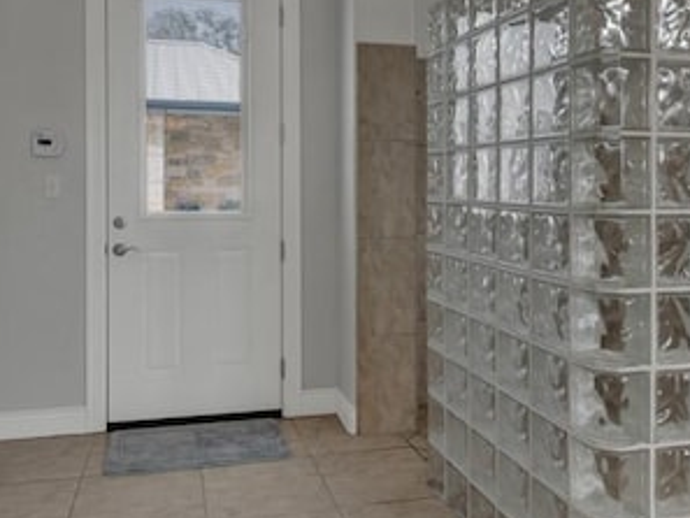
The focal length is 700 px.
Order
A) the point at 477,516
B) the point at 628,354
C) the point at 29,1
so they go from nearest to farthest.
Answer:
1. the point at 628,354
2. the point at 477,516
3. the point at 29,1

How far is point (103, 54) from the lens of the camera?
3107mm

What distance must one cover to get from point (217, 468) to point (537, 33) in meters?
2.11

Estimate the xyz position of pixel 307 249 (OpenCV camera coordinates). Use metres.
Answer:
(-0.18, -0.06, 3.47)

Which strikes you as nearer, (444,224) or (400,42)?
(444,224)

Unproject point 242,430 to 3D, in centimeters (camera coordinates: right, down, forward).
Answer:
(-47, 77, 336)

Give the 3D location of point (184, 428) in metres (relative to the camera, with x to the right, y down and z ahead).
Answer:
(-0.74, 0.77, 3.39)

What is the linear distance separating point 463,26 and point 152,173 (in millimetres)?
1642

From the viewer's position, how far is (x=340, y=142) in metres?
3.41

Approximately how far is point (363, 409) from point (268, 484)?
0.65m

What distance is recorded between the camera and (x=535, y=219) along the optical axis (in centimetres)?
193

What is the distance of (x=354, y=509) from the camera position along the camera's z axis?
2639 mm

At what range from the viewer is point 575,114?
1.68 meters

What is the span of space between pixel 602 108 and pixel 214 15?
7.17 feet

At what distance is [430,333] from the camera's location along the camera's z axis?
2738 millimetres

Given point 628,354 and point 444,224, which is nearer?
point 628,354

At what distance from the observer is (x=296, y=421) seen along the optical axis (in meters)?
3.49

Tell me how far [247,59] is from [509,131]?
1671 mm

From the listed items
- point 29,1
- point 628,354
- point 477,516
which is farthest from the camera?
point 29,1

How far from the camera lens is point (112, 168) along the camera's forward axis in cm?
319

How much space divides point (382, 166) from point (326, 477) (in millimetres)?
1356

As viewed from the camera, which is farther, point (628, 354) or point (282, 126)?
point (282, 126)

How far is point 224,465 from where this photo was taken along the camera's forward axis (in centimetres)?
300
